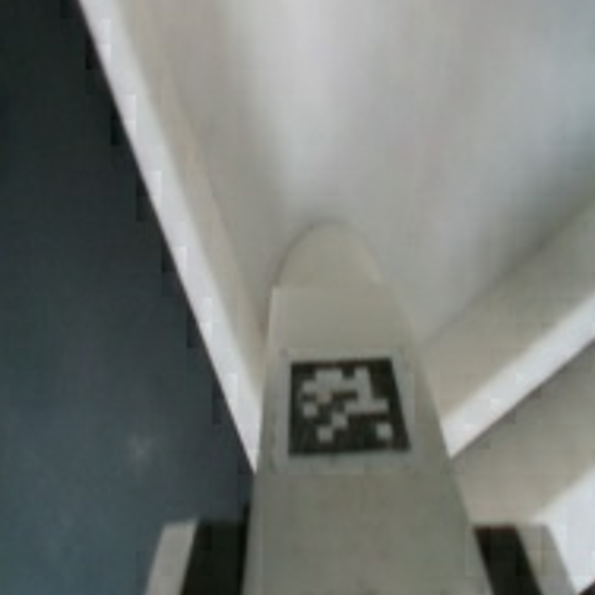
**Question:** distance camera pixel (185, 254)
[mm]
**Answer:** 118 millimeters

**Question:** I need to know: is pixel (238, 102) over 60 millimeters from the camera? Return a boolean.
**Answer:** True

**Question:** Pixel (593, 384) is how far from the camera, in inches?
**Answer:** 6 inches

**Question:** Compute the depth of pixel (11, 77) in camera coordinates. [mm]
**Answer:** 137 millimeters

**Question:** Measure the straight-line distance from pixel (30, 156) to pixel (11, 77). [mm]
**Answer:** 12 millimeters

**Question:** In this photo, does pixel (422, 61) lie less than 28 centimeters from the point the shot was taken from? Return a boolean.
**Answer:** True

